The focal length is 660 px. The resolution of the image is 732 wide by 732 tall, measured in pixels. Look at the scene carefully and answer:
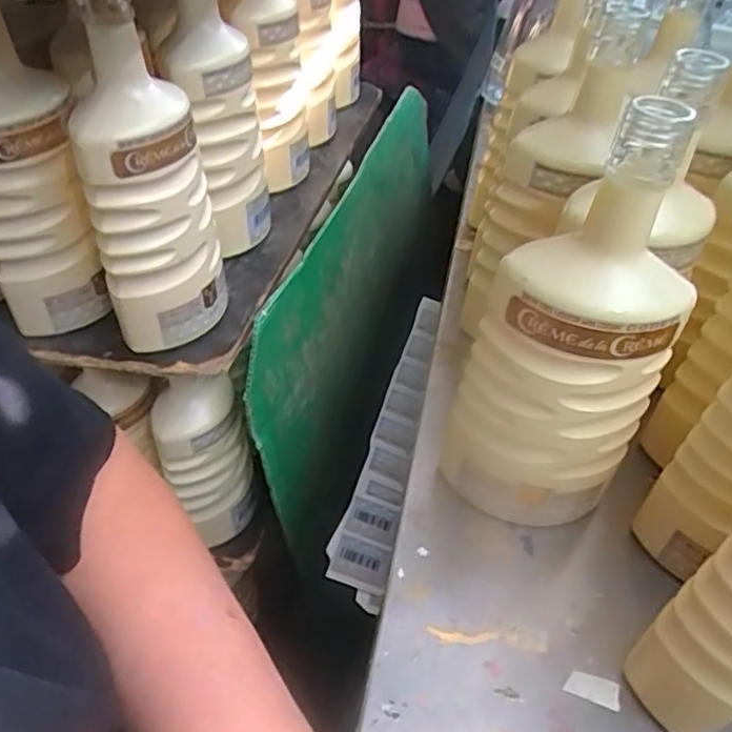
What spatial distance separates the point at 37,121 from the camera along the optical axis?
41.6 centimetres

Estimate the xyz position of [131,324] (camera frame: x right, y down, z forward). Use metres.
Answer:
(-0.169, -0.030, 0.478)

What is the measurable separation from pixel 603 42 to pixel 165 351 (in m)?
0.355

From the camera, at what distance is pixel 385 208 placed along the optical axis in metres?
0.743

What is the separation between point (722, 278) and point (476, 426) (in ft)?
0.633

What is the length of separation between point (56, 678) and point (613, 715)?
0.275 meters

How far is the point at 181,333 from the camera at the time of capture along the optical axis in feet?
1.631

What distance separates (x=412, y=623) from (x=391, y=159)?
0.530 m

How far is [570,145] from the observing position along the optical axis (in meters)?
0.416

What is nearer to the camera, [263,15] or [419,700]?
[419,700]

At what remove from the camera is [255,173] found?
0.547 m

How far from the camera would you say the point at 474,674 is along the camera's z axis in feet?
1.161

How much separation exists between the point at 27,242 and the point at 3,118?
0.087 m

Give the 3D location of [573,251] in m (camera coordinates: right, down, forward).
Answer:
(0.101, -0.055, 0.324)

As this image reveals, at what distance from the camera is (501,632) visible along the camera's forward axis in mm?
371

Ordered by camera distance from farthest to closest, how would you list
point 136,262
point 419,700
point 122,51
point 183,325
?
point 183,325, point 136,262, point 122,51, point 419,700

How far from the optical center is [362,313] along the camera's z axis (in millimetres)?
721

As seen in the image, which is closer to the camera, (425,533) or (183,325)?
(425,533)

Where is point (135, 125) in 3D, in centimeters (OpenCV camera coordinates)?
(-13.8, -14.4, 39.7)

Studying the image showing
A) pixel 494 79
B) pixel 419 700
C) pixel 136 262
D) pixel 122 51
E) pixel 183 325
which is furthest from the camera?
pixel 494 79

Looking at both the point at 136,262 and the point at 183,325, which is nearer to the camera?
the point at 136,262

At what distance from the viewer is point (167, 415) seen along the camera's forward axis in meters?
0.567

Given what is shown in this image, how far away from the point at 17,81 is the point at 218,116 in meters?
0.143
